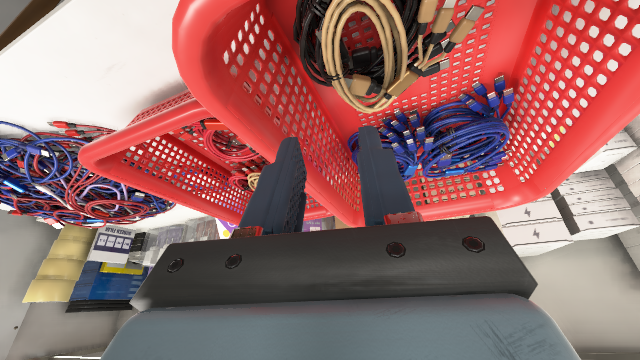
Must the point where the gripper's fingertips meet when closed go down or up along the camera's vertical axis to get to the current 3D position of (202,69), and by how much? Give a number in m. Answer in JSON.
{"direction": "up", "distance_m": 0.036}

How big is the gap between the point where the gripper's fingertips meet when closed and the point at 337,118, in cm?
15.8

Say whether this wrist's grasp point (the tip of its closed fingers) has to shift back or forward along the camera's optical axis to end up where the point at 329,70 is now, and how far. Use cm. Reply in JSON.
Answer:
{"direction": "forward", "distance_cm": 2.4}

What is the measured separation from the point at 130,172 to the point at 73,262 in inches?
23.14

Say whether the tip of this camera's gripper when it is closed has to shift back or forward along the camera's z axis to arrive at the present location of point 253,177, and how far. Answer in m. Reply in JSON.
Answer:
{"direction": "forward", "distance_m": 0.193}

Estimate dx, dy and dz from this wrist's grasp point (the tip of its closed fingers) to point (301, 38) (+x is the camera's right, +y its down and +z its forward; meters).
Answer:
(-0.020, -0.081, 0.017)

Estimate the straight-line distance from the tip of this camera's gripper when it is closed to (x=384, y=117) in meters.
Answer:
0.160

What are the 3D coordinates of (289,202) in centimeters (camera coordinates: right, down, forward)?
(-1.3, 1.0, 10.4)

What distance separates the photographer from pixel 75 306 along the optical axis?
680 mm

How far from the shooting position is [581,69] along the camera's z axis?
177 mm

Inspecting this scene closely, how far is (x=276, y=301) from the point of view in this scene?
0.057 metres

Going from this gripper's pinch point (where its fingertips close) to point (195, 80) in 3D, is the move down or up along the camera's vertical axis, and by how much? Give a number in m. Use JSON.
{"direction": "up", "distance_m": 0.033}

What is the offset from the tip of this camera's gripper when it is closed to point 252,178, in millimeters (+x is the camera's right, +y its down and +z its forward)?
(-104, 16, 194)

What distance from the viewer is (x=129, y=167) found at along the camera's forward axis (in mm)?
269

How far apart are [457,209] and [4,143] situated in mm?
600

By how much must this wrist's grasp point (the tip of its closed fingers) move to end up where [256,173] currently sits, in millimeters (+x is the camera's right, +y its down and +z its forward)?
(-97, 9, 191)

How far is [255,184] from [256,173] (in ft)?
0.090

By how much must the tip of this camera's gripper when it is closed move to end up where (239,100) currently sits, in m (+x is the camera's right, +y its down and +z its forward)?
(-0.058, -0.032, 0.000)

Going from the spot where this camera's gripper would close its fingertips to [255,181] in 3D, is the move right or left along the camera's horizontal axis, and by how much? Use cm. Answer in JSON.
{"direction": "left", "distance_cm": 10.2}

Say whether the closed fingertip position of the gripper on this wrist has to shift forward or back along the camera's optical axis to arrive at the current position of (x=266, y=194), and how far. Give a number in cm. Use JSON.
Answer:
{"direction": "back", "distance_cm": 4.9}
